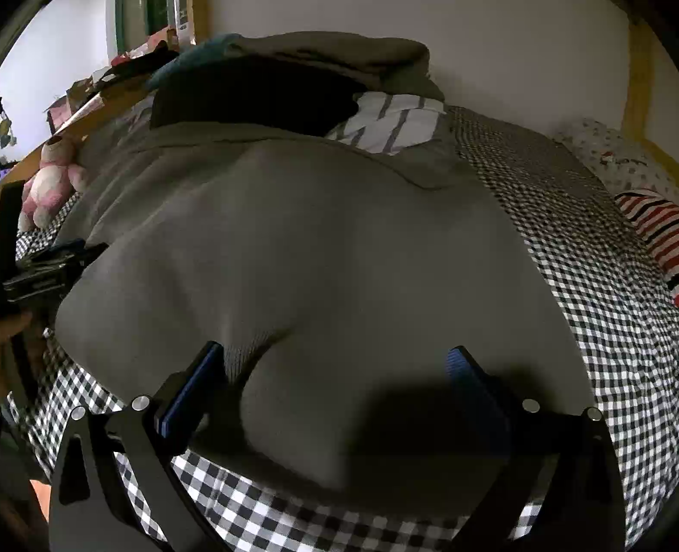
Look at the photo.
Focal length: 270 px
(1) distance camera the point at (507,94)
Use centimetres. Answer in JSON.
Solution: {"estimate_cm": 64}
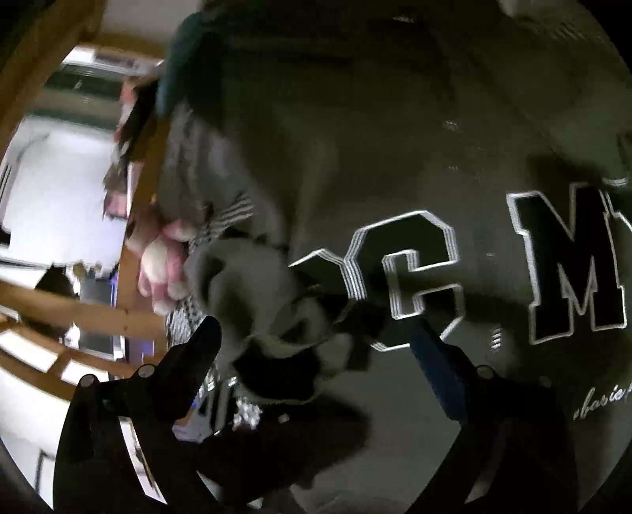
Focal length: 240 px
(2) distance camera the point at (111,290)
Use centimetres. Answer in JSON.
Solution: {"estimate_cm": 141}
